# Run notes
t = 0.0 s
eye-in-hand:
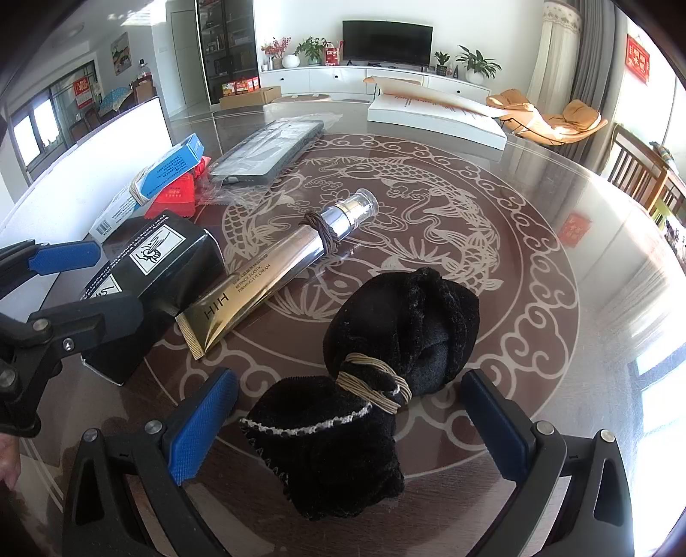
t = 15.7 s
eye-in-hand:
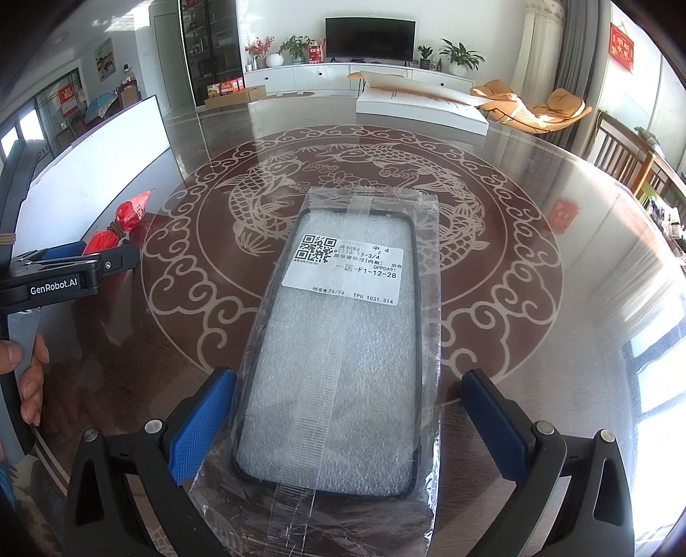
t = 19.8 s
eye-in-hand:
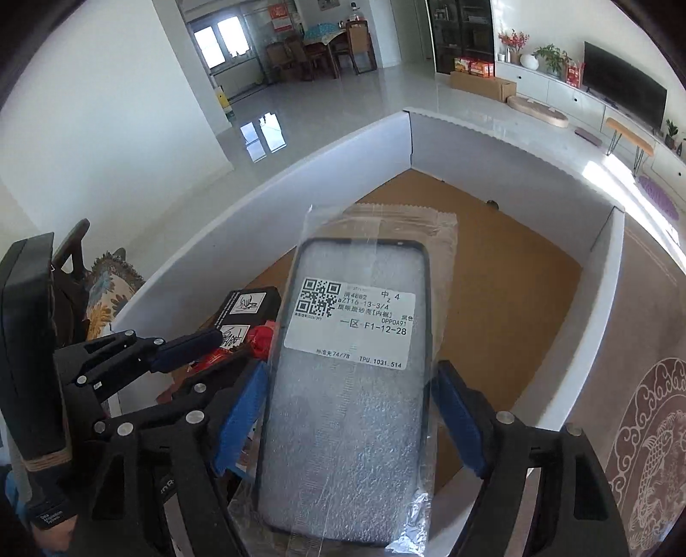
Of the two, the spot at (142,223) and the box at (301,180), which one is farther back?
the spot at (142,223)

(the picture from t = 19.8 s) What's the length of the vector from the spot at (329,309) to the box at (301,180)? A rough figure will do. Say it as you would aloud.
twenty centimetres

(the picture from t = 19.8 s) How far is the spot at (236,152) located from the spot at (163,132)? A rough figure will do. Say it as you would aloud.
ninety-one centimetres

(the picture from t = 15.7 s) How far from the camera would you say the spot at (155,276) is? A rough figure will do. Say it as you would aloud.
fifteen centimetres

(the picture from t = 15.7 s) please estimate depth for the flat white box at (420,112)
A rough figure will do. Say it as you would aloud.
thirty-one centimetres

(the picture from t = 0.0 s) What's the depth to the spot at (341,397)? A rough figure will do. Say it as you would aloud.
eight centimetres

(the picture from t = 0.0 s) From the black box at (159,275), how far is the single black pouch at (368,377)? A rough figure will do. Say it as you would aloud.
eleven centimetres

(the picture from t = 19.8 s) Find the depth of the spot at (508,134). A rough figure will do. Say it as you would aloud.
one hundred thirty-seven centimetres

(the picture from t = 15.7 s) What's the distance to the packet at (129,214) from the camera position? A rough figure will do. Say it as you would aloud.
sixteen centimetres

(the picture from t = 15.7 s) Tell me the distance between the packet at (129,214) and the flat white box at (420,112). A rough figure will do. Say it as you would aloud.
thirty-nine centimetres

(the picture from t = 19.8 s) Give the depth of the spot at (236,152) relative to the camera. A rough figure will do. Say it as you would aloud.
two hundred five centimetres

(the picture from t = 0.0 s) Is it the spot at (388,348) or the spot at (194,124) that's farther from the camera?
the spot at (194,124)

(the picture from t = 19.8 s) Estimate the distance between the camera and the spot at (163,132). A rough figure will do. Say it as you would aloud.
one hundred nineteen centimetres

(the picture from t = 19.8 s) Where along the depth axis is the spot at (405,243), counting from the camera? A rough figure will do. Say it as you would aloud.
thirteen centimetres

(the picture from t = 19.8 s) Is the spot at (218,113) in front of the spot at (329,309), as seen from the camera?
no

